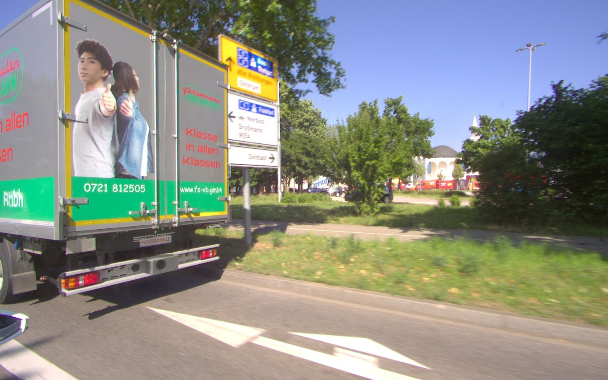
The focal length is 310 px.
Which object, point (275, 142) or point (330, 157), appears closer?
point (275, 142)

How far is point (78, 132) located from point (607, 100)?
524 inches

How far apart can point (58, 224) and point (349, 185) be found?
1342cm

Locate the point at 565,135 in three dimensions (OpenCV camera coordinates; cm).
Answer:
(835, -185, 995)

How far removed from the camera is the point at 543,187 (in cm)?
1085

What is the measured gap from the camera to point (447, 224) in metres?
11.8

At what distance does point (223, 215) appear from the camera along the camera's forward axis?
199 inches

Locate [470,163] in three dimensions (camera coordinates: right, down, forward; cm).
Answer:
(1731, -328, 3244)

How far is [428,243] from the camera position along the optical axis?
749cm

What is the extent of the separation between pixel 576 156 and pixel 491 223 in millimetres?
3921

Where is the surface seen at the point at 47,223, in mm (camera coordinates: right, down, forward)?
(-2881, 302, 3491)

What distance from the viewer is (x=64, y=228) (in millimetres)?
3295

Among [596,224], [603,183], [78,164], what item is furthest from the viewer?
[596,224]

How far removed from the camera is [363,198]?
49.8 feet

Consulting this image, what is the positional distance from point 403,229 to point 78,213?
10.1 meters

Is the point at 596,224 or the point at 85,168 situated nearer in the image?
the point at 85,168

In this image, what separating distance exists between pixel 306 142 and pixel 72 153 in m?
38.5

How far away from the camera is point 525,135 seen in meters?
12.0

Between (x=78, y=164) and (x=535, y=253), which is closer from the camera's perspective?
(x=78, y=164)

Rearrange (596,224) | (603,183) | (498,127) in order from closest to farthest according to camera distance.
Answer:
1. (603,183)
2. (596,224)
3. (498,127)

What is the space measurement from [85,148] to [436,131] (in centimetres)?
2070

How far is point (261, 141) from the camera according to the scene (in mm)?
8195

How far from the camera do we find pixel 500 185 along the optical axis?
11019 millimetres
